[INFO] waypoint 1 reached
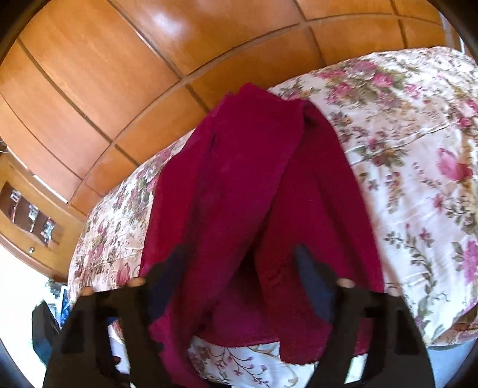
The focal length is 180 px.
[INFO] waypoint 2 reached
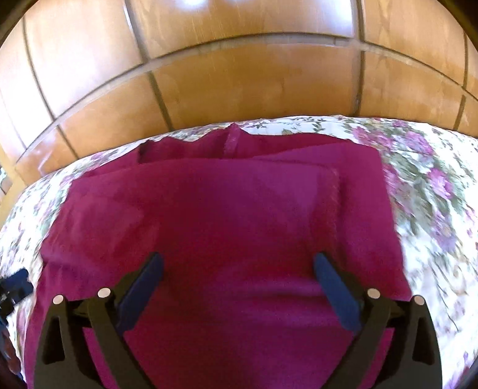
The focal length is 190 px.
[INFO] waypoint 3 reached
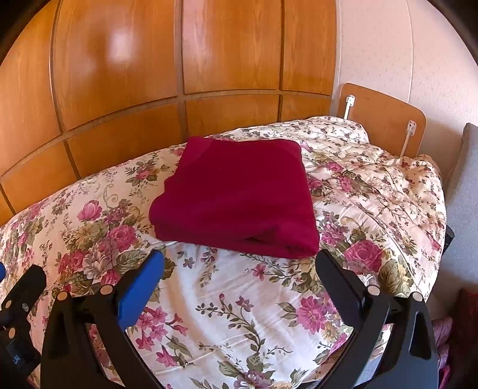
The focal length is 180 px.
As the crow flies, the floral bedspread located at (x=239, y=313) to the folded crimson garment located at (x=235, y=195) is 13 cm.
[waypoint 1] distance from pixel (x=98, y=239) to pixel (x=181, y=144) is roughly 44 cm
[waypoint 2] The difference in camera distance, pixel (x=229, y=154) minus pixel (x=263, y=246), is 7 cm.
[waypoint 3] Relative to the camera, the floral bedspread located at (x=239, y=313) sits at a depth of 16 cm.
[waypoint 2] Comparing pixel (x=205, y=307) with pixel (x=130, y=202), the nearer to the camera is pixel (x=205, y=307).
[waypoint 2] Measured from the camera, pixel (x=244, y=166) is 15 cm away.
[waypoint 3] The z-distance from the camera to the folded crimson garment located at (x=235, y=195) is 22 cm.
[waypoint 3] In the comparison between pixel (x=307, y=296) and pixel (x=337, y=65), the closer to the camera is pixel (x=307, y=296).
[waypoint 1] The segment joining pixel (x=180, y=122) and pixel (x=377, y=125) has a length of 59 cm.
